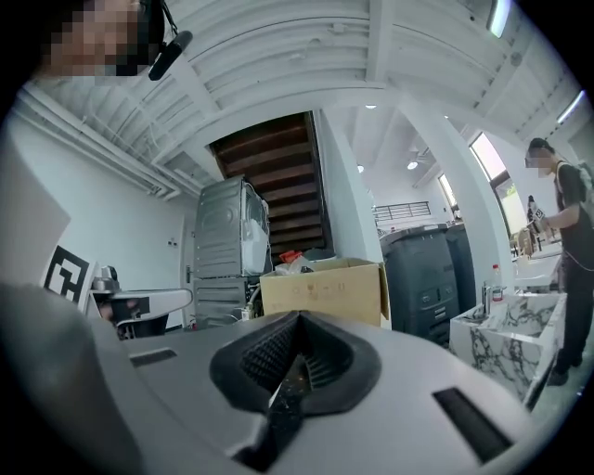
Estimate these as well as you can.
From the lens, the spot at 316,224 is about 2.388 m away.
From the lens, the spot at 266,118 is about 1.181 m away.
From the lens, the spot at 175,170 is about 1.475 m away.
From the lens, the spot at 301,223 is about 2.376 m away.
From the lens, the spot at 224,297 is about 0.907 m away.
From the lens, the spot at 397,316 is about 0.841 m away.
